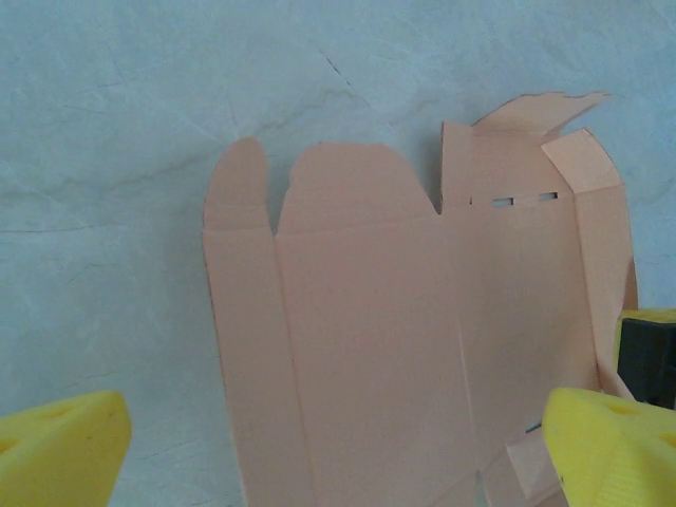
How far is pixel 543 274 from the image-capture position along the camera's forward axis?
276 mm

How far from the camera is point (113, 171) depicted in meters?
0.161

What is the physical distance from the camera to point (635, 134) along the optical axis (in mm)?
345

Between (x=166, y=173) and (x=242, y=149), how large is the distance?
0.113 feet

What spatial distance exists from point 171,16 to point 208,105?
1.55 inches

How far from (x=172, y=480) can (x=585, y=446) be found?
0.498 ft

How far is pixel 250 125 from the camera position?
0.619ft

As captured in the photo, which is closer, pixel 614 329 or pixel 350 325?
pixel 350 325

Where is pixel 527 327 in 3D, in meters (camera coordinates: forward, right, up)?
(0.265, 0.126, -0.047)

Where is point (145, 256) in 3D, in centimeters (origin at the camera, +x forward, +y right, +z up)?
(16.5, -7.5, 0.0)

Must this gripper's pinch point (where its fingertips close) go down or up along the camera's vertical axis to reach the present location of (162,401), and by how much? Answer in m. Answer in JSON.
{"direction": "down", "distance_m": 0.024}

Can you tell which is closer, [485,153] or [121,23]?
[121,23]

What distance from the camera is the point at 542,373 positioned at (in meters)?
0.270

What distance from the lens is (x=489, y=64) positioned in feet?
0.873

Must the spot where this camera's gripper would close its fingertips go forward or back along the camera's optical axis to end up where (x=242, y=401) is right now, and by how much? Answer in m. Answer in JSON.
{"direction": "forward", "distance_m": 0.080}

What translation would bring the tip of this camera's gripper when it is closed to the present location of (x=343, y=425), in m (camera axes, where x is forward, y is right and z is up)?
(0.098, 0.005, -0.043)

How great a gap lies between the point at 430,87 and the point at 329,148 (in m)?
0.083

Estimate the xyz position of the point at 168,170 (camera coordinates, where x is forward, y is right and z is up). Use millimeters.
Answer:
(171, -68, 35)

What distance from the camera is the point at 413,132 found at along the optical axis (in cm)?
23.3

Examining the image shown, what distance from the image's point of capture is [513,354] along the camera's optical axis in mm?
257

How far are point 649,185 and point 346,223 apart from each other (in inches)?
12.11

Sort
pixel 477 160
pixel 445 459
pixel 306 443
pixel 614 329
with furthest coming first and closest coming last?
pixel 614 329
pixel 477 160
pixel 445 459
pixel 306 443

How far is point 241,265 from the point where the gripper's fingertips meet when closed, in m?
0.096

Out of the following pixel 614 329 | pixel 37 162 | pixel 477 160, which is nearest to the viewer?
pixel 37 162

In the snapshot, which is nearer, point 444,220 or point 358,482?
point 358,482

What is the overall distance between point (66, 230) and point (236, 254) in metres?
0.063

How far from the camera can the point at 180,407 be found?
0.168 meters
